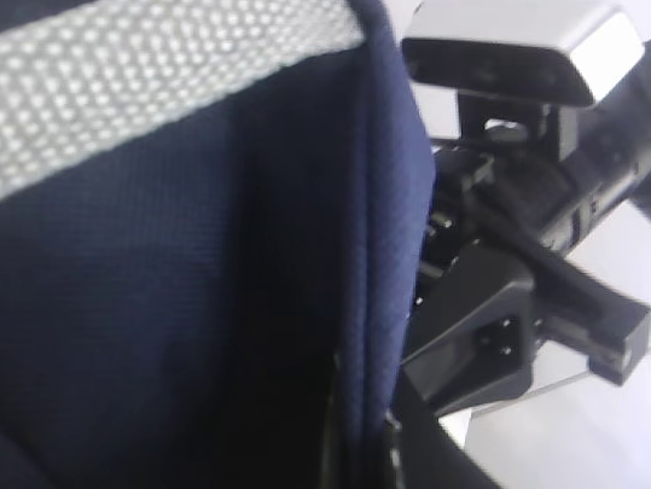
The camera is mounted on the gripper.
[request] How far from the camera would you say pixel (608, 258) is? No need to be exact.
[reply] Around 94 cm.
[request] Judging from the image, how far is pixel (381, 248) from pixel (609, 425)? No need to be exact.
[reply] About 114 cm.
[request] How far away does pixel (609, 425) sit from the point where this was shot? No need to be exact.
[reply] About 106 cm from the camera.
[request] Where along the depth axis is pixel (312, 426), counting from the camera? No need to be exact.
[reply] Depth: 9 cm.
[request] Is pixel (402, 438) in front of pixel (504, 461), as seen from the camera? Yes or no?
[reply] yes
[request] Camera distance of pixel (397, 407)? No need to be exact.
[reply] It's about 9 cm away.
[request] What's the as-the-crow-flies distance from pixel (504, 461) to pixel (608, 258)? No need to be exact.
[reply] Roughly 47 cm in a straight line.
